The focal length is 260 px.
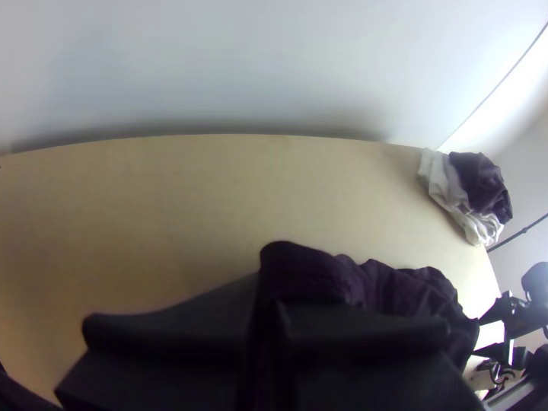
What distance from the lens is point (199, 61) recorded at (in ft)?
1.407

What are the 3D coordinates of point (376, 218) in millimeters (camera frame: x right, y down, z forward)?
(207, 25, 503)

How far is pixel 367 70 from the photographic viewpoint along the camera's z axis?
0.560m

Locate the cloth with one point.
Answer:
[305, 278]

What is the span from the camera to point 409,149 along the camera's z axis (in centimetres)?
69.5

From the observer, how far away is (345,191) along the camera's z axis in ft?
1.665

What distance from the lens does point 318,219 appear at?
1.475ft

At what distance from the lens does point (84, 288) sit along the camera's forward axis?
0.267m

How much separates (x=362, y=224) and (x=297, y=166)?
0.545 feet

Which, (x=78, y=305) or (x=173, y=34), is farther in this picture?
(x=173, y=34)

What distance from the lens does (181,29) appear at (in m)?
0.357

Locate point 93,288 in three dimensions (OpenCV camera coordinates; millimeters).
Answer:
(-235, 109, 273)

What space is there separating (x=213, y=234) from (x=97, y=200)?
189mm

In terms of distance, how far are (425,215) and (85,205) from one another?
70.4 cm

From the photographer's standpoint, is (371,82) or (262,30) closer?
(262,30)

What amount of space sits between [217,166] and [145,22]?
290 mm

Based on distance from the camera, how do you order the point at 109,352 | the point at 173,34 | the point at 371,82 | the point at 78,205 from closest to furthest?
1. the point at 109,352
2. the point at 78,205
3. the point at 173,34
4. the point at 371,82

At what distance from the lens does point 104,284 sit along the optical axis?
0.282 metres
